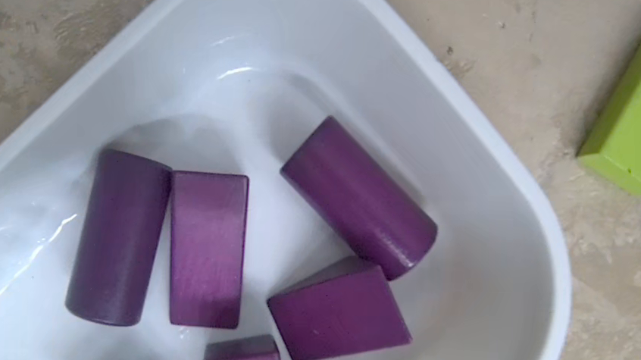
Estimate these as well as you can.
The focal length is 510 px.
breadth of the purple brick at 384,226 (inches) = 1.1
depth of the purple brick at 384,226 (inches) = 7.4
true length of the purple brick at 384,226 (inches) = 2.3
